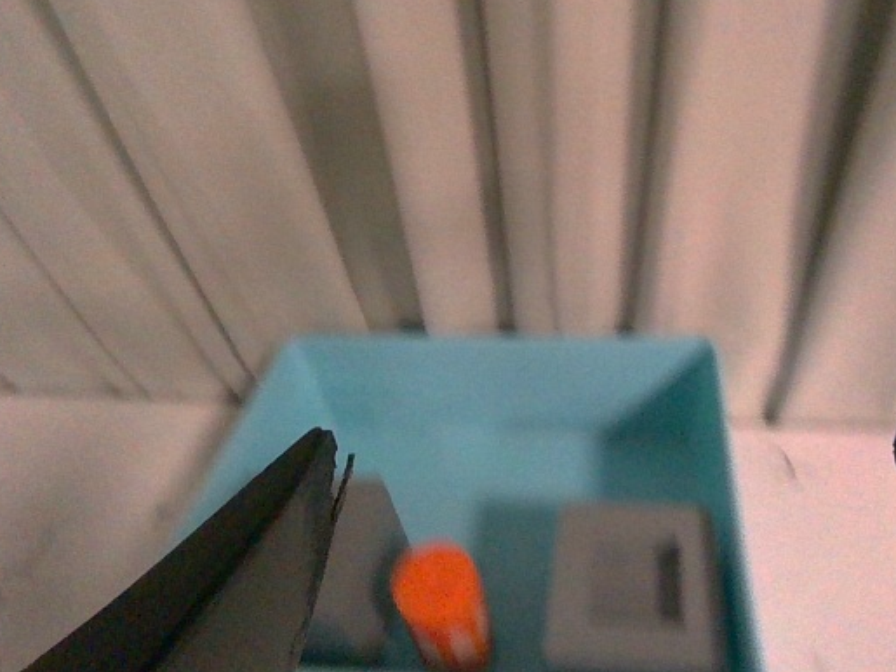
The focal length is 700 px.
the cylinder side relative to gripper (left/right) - left
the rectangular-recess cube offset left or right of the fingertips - 4.5 cm right
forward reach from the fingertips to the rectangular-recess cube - 15.1 cm
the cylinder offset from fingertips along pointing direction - 14.1 cm
